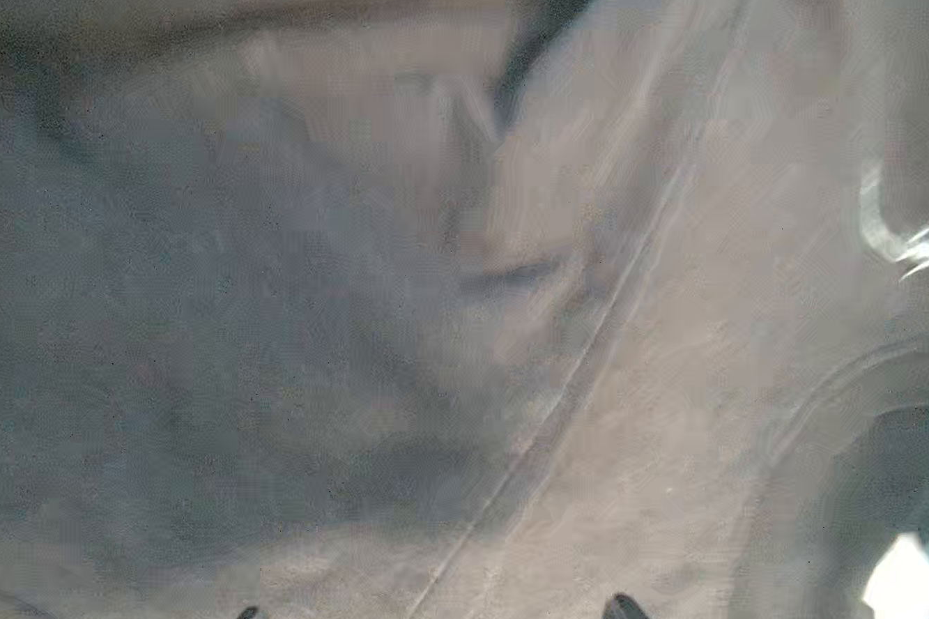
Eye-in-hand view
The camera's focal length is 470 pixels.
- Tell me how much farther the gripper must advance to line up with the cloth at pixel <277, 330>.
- 4.6 centimeters
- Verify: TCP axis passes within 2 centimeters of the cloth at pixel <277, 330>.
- no
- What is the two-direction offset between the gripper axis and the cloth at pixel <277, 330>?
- 3.8 centimeters left, then 3.4 centimeters up
